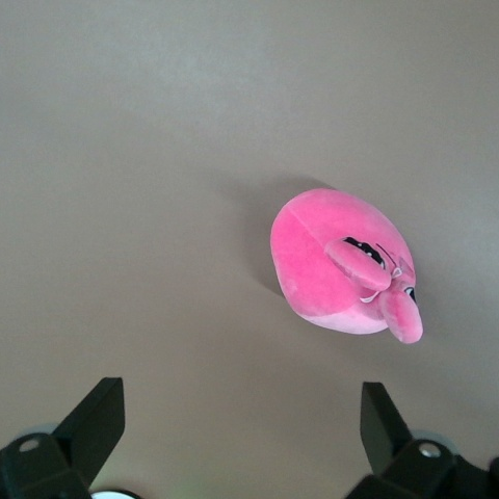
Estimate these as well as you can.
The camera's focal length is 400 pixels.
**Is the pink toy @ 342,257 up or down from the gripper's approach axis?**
Up

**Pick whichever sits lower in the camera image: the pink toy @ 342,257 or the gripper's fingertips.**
The gripper's fingertips

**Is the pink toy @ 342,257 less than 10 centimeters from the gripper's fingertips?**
No

